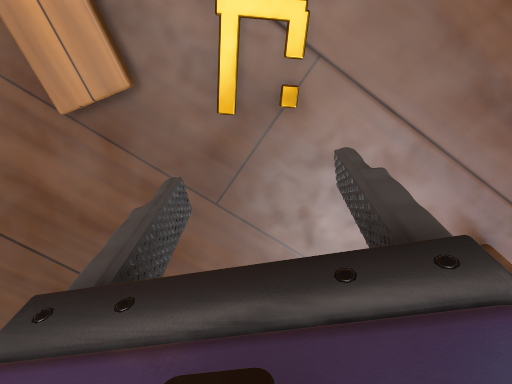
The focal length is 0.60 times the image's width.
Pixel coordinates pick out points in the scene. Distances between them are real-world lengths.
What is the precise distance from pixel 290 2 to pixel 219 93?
0.074 m

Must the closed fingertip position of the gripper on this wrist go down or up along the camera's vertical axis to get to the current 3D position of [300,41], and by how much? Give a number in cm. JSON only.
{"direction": "up", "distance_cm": 9.4}

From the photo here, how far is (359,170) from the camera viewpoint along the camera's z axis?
0.141m

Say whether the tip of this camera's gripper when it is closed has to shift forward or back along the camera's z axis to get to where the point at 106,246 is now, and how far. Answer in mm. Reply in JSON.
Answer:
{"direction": "back", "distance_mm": 63}

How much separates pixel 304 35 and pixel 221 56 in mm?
57

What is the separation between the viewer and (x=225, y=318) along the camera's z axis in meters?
0.062

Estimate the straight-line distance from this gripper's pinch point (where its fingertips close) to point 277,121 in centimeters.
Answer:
6.9

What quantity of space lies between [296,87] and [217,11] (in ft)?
0.234

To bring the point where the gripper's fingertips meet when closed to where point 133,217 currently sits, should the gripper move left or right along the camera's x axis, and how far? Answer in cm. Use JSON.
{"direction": "left", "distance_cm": 5.8}

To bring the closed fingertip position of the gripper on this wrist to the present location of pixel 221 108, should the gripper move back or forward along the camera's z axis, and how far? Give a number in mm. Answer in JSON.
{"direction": "forward", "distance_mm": 42}

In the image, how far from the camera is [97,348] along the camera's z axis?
63 millimetres

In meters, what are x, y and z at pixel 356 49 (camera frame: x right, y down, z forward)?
(0.069, -0.097, 0.213)

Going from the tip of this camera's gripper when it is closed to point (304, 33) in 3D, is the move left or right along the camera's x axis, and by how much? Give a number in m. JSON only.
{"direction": "right", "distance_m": 0.030}

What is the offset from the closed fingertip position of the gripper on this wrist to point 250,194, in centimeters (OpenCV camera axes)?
(-0.7, 0.8, 7.5)

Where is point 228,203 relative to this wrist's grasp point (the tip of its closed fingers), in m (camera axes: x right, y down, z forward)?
(-0.025, 0.016, 0.079)

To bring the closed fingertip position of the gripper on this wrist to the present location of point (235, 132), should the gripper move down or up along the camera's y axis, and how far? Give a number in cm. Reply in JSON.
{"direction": "up", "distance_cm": 4.0}

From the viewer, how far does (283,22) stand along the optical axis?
20.7 cm

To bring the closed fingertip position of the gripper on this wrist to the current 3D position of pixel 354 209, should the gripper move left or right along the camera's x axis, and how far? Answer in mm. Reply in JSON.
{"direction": "right", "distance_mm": 44}

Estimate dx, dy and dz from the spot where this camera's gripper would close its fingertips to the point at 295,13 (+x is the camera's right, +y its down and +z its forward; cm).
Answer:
(2.3, -10.9, 1.6)

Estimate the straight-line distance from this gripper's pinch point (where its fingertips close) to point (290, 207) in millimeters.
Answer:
86
